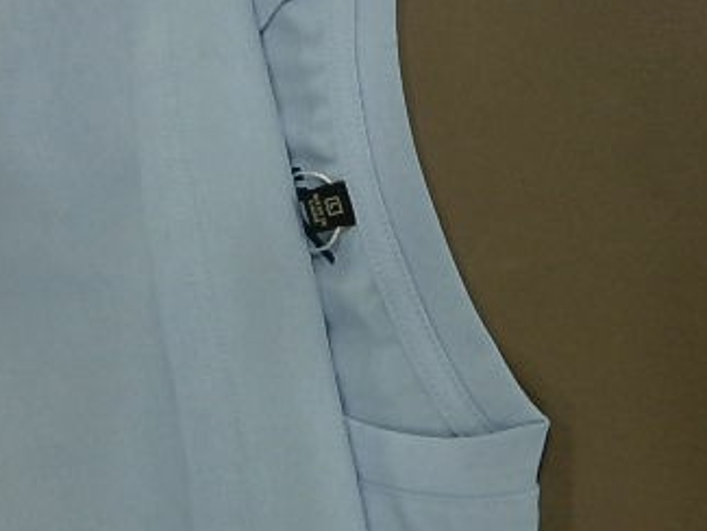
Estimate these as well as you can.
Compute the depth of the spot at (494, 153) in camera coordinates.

298 mm

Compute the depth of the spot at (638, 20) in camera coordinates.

282 mm

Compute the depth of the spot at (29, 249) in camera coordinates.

366 mm

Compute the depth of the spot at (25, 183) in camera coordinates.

369 mm

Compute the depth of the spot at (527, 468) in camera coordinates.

290 mm

